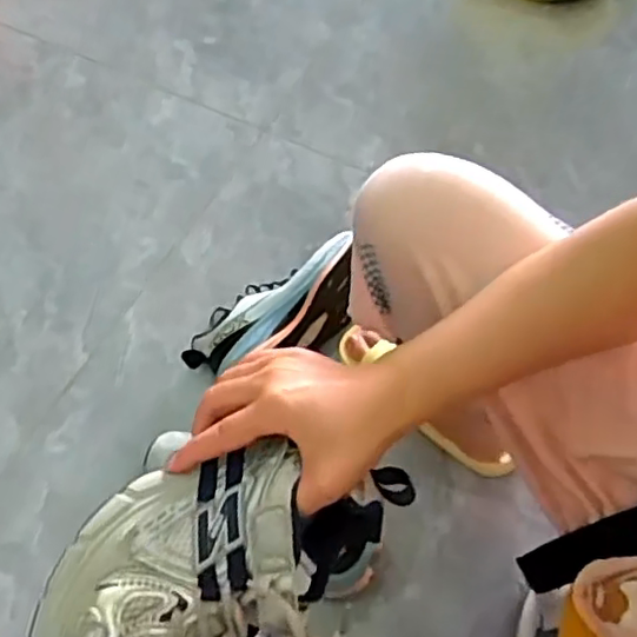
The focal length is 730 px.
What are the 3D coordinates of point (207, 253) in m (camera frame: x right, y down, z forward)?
(-0.153, -0.090, 0.997)

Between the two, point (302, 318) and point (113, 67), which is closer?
point (302, 318)

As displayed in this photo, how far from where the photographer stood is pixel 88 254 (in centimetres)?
100.3

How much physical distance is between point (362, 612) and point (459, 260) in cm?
49.6

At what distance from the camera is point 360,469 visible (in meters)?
0.42

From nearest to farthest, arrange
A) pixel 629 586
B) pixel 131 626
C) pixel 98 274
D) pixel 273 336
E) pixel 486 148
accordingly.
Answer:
pixel 131 626
pixel 629 586
pixel 273 336
pixel 98 274
pixel 486 148

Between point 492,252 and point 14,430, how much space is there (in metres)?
0.67

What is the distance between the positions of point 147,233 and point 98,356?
19.0cm

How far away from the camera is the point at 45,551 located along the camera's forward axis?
0.82 m

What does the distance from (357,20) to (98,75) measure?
0.44 meters

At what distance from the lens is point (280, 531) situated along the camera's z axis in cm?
40.6

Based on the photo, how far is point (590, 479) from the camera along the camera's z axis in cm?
52.5

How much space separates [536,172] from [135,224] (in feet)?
1.95

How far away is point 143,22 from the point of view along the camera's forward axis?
1.21 m

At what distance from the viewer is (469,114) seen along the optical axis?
3.623 feet

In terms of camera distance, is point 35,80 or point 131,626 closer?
point 131,626

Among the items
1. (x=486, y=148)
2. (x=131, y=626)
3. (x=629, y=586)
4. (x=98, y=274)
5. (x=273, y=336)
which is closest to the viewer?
(x=131, y=626)

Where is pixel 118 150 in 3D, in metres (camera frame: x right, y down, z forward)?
(-0.307, -0.258, 1.090)

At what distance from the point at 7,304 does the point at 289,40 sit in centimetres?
60.5

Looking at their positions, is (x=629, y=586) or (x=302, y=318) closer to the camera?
(x=629, y=586)

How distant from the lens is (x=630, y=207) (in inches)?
17.17

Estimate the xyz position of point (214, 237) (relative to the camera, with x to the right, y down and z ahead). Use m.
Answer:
(-0.145, -0.114, 1.010)

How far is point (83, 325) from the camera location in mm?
956
